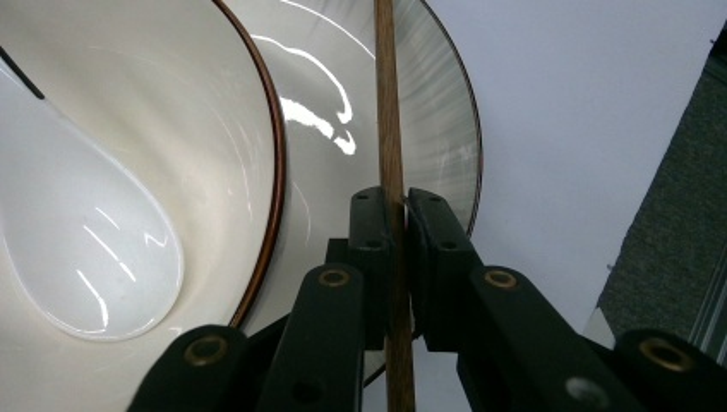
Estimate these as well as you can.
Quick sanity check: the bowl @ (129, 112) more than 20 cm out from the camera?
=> No
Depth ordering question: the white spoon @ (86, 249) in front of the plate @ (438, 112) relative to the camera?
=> Yes
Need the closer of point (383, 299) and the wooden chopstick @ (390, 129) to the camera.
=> Point (383, 299) is nearer.
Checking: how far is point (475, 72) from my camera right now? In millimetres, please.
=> About 160 mm from the camera.
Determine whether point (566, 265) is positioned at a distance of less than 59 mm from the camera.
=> No
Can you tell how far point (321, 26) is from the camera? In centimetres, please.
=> 14.4 cm from the camera.
